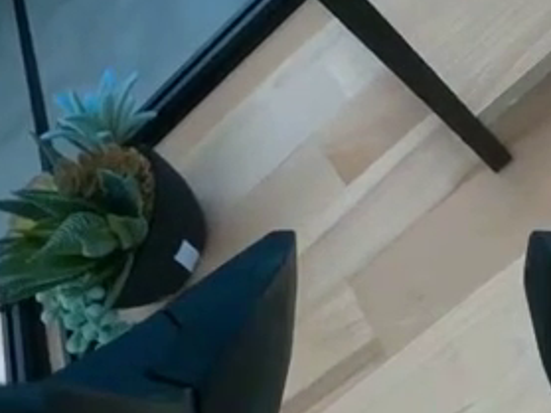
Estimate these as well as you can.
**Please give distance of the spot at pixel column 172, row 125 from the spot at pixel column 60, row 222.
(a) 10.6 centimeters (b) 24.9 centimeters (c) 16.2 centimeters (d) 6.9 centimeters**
c

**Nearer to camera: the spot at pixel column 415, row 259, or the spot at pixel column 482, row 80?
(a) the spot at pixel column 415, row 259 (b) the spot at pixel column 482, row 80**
b

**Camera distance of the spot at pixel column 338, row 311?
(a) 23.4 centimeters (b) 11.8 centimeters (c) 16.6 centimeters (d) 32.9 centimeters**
d

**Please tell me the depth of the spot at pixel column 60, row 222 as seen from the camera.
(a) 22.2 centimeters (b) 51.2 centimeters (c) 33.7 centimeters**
c

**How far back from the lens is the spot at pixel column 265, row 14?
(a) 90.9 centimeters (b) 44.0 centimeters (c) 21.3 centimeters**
b

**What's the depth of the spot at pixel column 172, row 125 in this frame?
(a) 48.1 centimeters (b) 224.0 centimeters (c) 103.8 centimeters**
a

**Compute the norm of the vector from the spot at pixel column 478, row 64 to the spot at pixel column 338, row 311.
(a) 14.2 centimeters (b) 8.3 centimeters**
a

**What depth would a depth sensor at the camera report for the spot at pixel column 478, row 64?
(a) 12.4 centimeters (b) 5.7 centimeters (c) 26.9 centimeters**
c

